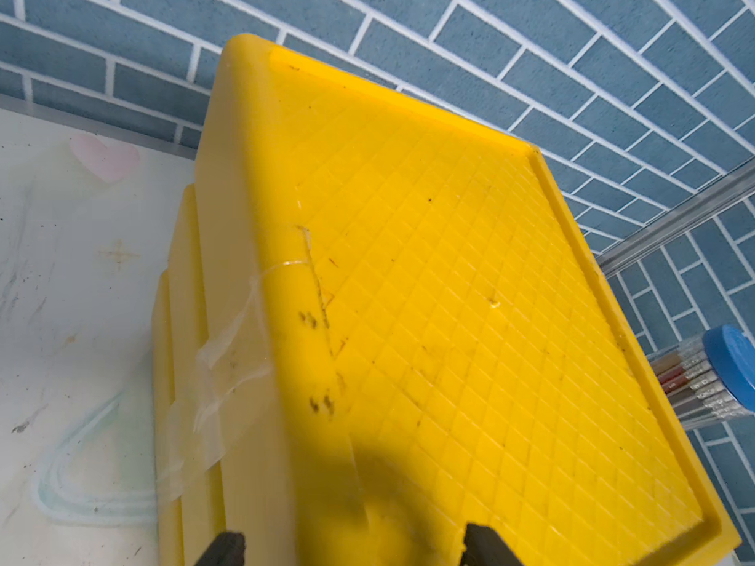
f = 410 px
- Swiping the blue cap @ (734, 359) toward the gripper: right or left, from the camera's view?
= left
- To drop the blue cap @ (734, 359) out of the shot soonest, which way should the camera pan, right or left?
= left
